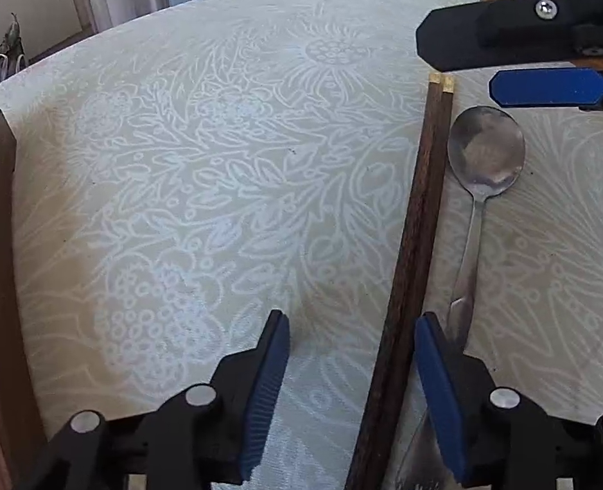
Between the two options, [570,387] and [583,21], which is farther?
[570,387]

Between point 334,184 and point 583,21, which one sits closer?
point 583,21

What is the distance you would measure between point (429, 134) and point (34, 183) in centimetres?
21.8

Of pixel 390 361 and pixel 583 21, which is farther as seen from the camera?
pixel 390 361

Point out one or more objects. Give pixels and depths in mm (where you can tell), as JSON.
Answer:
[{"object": "dark wooden utensil tray", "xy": [0, 246]}, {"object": "metal spoon", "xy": [485, 150], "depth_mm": 164}]

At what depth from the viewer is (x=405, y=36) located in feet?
0.862

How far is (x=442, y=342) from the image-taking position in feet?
0.311

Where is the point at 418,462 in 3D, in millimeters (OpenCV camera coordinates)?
(33, 67, 103)

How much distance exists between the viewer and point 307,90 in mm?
219

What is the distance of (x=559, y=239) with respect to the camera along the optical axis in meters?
0.148

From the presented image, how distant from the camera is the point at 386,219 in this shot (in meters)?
0.159

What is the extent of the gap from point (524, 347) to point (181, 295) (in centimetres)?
12.8

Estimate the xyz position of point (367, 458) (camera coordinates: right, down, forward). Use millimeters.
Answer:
(18, 64, 105)

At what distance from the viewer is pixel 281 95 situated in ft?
0.710

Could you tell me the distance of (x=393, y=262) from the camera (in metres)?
0.147

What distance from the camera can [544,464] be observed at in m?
0.052

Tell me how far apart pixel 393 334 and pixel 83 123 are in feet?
0.722

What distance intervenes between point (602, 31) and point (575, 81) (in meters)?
0.098
